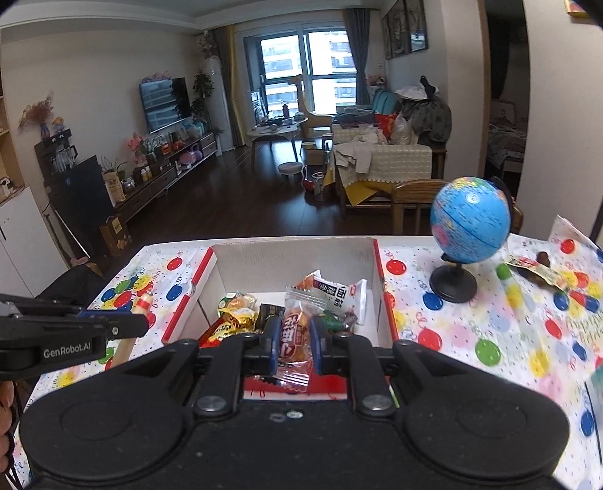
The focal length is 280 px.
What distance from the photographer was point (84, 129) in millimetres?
1995

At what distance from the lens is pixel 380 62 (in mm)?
3570

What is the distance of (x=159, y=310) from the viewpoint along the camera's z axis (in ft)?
1.665

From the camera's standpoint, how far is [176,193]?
3195 millimetres

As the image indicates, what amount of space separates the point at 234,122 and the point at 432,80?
3.538 meters

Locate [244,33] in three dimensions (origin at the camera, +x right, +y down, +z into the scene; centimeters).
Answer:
(-89.2, -386.4, 367.4)

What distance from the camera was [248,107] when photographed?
175.02 inches

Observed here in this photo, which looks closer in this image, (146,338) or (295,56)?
(146,338)

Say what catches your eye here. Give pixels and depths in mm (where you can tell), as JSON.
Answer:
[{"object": "sausage stick", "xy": [143, 303], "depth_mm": 524}, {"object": "clear orange snack packet", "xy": [296, 332]}, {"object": "box", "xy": [290, 260], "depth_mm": 474}]

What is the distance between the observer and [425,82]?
66.22 inches

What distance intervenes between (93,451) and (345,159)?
1976 mm

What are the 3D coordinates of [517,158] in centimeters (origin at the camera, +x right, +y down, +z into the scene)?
(253.8, -112.6, 233.7)

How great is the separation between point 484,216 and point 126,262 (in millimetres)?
2369

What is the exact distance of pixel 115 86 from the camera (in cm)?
226.0

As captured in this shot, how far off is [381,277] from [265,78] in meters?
5.123

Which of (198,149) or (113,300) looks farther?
(198,149)

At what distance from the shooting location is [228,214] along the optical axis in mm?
2530

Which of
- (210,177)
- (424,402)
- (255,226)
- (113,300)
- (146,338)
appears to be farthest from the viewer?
(210,177)
